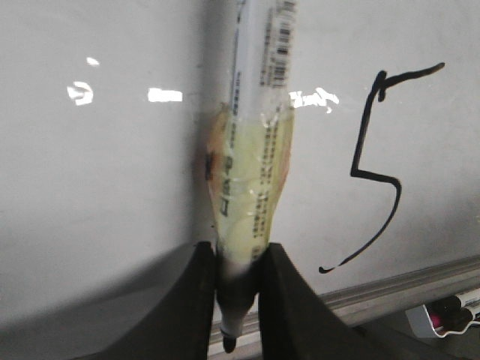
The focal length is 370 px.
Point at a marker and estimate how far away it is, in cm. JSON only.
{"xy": [250, 136], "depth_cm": 9.1}
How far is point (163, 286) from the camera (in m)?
0.131
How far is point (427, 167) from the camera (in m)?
0.179
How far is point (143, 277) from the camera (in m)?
0.127
